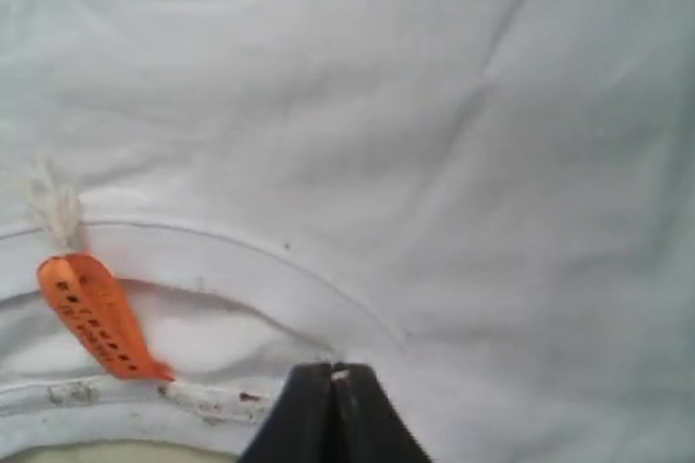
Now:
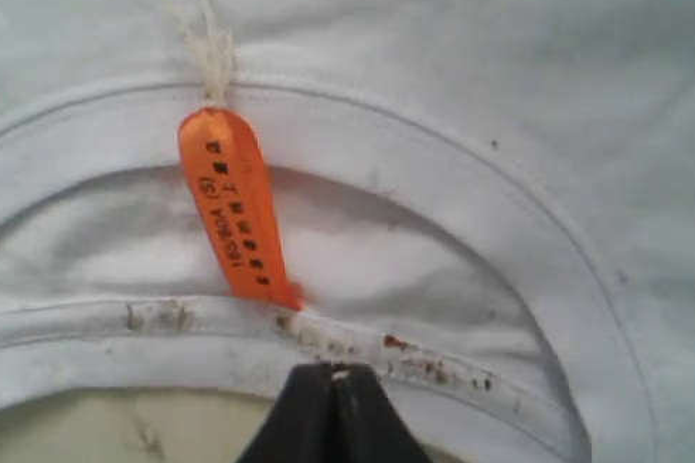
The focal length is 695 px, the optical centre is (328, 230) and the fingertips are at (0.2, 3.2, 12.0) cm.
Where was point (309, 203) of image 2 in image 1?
[164, 300]
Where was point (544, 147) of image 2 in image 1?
[325, 245]
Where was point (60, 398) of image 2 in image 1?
[22, 455]
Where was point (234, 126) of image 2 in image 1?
[77, 266]
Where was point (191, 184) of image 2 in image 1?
[57, 310]
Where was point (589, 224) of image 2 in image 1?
[372, 297]
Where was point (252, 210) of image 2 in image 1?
[108, 321]
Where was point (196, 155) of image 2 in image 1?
[52, 290]
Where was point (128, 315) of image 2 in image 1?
[49, 395]
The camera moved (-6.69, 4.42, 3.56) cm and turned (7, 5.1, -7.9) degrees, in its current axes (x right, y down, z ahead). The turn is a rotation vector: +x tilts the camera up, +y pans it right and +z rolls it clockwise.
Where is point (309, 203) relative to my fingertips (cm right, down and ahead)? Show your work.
In image 1: (164, 300)
Lens distortion: small
Without the rotation = (164, 300) rotated by (-7, -5.1, 7.9) degrees = (79, 361)
Disparity in x = 79 - 309 = -230 px
Pixels from centre = 79 - 328 = -249 px
Depth = (focal length · move right - pixels from centre · move ahead) / disparity = (695 · (-6.69) - (-249) · 3.56) / (-230) = (-4649.55 - (-886.44)) / (-230) = -3763.11 / (-230) = 16.4 cm
Right of the camera = (x - centre x) · depth / focal length = (309 - 328) · 16.4 / 695 = -0.4 cm
Down from the camera = (y - centre y) · depth / focal length = (203 - 230) · 16.4 / 695 = -0.6 cm
From the fingertips = (right, down, depth) - fingertips = (-0.4, -0.6, 16.4) - (0.2, 3.2, 12.0) = (-0.6, -3.8, 4.4) cm
Between the fingers? no
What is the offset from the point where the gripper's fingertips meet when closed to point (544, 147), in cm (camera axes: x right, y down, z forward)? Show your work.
In image 1: (325, 245)
Lens distortion: small
Without the rotation = (325, 245) rotated by (-7, -5.1, 7.9) degrees = (255, 326)
Disparity in x = 255 - 544 = -289 px
Pixels from centre = 255 - 328 = -73 px
Depth = (focal length · move right - pixels from centre · move ahead) / disparity = (695 · (-6.69) - (-73) · 3.56) / (-289) = (-4649.55 - (-259.88)) / (-289) = -4389.67 / (-289) = 15.2 cm
Right of the camera = (x - centre x) · depth / focal length = (544 - 328) · 15.2 / 695 = 4.7 cm
Down from the camera = (y - centre y) · depth / focal length = (147 - 230) · 15.2 / 695 = -1.8 cm
From the fingertips = (right, down, depth) - fingertips = (4.7, -1.8, 15.2) - (0.2, 3.2, 12.0) = (4.5, -5.0, 3.2) cm
Between the fingers? no
